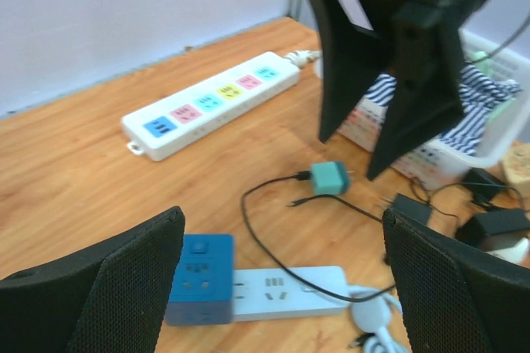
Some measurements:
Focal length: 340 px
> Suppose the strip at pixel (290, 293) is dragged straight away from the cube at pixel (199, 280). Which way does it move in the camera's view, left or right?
Right.
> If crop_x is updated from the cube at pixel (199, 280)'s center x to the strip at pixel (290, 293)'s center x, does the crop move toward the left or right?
Right.
